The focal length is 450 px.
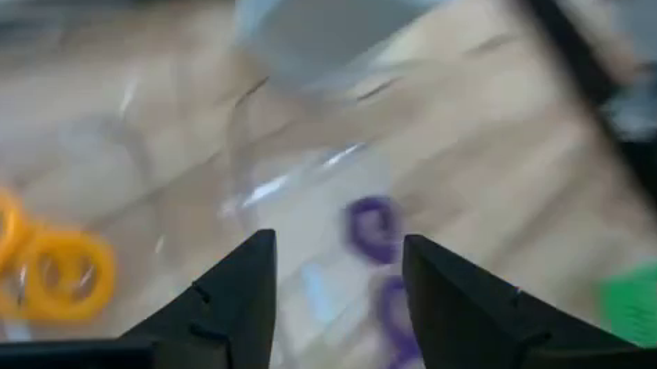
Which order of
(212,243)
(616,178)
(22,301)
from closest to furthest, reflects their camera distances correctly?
(22,301), (212,243), (616,178)

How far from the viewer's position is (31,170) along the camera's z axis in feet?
0.81

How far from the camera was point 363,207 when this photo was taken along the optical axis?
340 millimetres

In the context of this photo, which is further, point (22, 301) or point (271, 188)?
point (271, 188)

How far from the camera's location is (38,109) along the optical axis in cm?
25.6

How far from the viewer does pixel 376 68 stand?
15.11 inches

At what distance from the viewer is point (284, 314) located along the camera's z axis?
0.29m

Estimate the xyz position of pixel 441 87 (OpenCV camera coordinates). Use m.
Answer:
(0.102, -0.088, 0.412)

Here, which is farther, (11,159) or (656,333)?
(656,333)

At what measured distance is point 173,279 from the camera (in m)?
0.27

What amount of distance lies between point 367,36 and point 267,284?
24.9 centimetres

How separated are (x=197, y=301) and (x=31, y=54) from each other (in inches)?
10.62

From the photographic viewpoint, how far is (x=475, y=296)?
0.246 ft

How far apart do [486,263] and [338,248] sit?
5.36 inches

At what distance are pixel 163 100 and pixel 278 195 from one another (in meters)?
0.10

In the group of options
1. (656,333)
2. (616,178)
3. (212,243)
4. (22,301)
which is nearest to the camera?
(22,301)

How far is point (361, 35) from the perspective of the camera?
30.0 cm

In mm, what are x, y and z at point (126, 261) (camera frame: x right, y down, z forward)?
(-119, 45, 257)

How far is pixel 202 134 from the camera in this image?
29.9cm

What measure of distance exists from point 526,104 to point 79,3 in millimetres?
403

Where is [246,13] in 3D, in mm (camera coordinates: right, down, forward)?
(-64, -133, 341)

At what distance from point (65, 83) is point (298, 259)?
186 millimetres

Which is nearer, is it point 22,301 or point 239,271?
point 239,271
